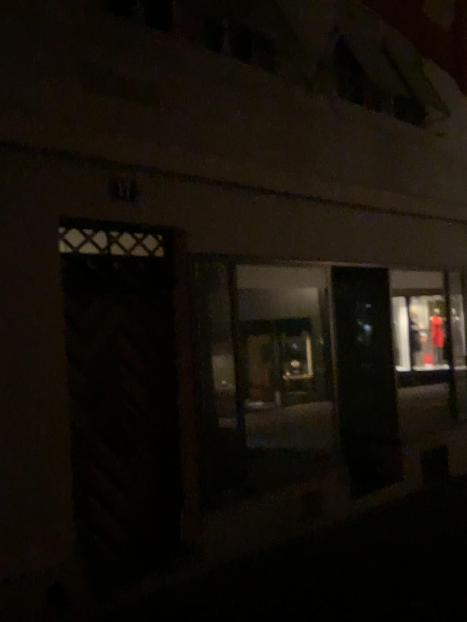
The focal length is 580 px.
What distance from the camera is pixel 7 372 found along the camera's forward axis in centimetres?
326

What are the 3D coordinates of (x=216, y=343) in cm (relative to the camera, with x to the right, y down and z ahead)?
(-13, 25, 439)

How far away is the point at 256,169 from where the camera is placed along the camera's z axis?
4742 mm

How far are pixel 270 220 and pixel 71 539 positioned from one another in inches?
112

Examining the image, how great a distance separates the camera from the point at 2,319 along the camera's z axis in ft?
10.7

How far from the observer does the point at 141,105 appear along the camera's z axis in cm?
397

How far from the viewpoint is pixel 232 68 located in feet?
15.3

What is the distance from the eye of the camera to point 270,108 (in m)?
4.98

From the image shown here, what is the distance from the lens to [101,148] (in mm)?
3656

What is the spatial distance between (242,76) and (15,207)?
236 cm

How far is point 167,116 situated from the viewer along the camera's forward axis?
4131mm

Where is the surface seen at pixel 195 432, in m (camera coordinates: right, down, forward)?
(-0.28, 0.89, 4.22)

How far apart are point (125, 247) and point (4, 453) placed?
1658mm

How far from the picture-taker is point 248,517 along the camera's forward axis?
4489 millimetres

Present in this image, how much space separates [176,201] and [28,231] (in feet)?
3.81

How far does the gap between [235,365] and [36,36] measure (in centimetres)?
261

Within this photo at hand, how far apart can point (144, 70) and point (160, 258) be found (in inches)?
51.8

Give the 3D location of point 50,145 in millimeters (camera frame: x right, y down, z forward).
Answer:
(-1088, -983, 3439)
